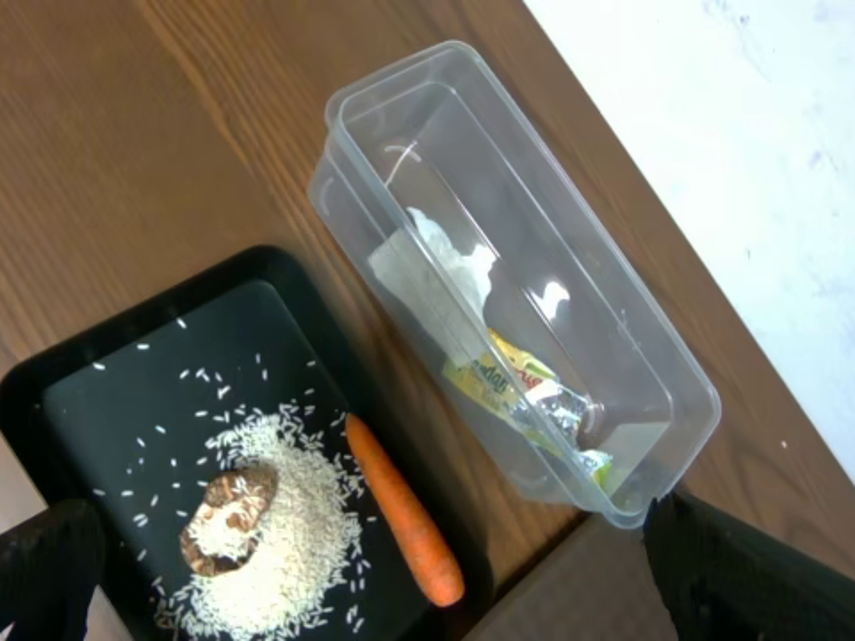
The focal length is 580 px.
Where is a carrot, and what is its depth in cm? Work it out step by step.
Location: (430, 558)
Endpoints: (355, 417), (453, 603)
Apparent size = sqrt((453 - 355)^2 + (603 - 417)^2) = 210 px
Physical size ≈ 13.3 cm
Distance from the camera = focal length * physical size / apparent size = 580 * 13.3 / 210 = 36.7 cm
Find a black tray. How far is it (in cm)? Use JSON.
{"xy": [73, 408], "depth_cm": 33.9}
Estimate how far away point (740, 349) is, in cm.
57.2
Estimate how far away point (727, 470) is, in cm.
52.2
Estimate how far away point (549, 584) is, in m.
0.424
